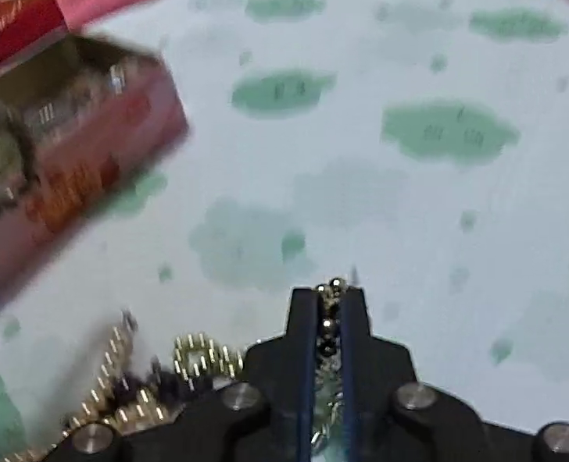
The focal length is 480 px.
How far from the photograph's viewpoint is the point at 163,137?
0.922 feet

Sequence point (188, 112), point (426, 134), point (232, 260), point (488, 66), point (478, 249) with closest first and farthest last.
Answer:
1. point (478, 249)
2. point (232, 260)
3. point (426, 134)
4. point (488, 66)
5. point (188, 112)

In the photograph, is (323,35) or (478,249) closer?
(478,249)

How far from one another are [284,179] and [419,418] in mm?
175

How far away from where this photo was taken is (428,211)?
0.672 feet

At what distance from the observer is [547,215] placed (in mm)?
184

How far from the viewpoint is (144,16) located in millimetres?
416

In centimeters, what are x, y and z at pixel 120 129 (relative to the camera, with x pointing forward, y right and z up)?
(25.5, -9.3, 5.6)

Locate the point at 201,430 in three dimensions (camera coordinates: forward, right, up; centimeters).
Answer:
(7.4, -1.4, -3.3)

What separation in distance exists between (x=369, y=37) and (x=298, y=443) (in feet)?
0.950

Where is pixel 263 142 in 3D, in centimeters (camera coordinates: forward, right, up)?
(26.1, -1.2, 4.9)

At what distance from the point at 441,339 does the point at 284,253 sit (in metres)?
0.078

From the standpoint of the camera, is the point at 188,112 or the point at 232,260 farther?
the point at 188,112

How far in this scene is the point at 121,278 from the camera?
8.65 inches

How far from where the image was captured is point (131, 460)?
0.072 m

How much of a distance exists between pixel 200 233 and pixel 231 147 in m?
0.062

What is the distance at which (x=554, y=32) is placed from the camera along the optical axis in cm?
26.3

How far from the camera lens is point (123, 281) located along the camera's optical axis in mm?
218

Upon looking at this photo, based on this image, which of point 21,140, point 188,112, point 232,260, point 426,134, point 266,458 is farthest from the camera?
point 188,112

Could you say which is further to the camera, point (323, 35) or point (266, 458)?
point (323, 35)

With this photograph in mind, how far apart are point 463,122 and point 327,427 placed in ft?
0.548

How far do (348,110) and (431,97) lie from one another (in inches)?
1.90

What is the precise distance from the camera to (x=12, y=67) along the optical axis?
0.313m
